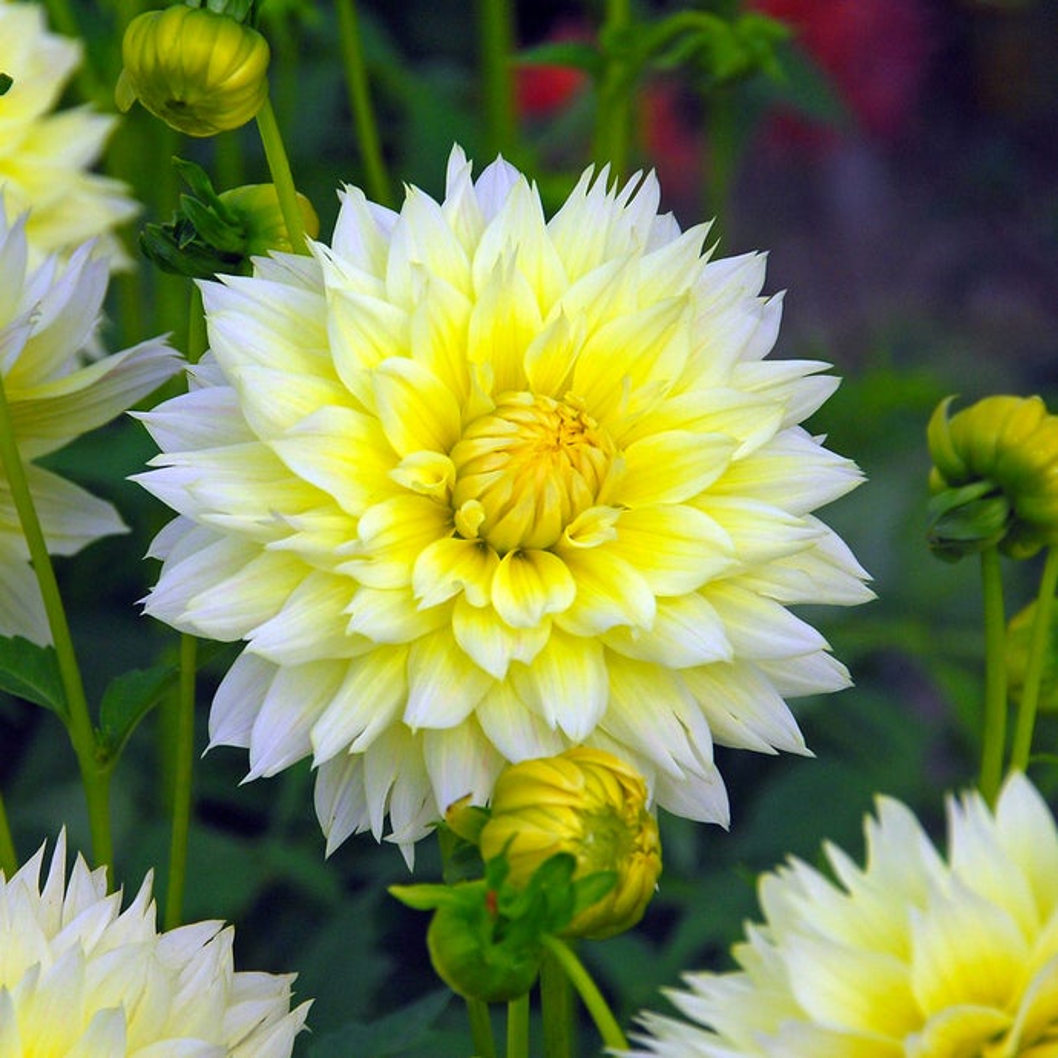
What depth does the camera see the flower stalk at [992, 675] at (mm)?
553
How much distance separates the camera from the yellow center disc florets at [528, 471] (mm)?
567
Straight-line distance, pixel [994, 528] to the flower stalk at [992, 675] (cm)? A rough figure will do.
3
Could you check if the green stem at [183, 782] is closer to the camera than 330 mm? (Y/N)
N
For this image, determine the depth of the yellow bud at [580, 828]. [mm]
475
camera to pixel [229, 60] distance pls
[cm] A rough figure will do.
53
